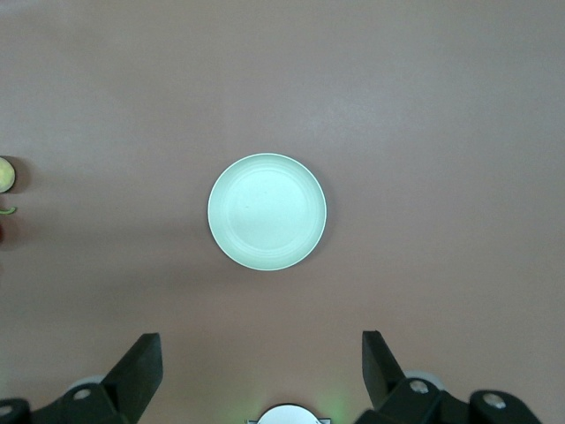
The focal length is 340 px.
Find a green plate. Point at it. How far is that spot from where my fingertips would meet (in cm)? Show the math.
Where the fingertips would meet: pixel (262, 337), depth: about 16.4 cm
Green plate: pixel (267, 202), depth: about 65.7 cm
Ahead = object depth - fingertip depth = 65.7 - 16.4 = 49.3 cm
Right of the fingertips: about -2.1 cm
Down from the fingertips: about -8.0 cm
Total distance = sqrt(ahead^2 + right^2 + down^2) = sqrt(49.3^2 + (-2.1)^2 + (-8.0)^2) = 50.0 cm
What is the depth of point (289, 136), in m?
0.64
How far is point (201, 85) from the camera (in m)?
0.63
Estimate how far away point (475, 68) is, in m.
0.62
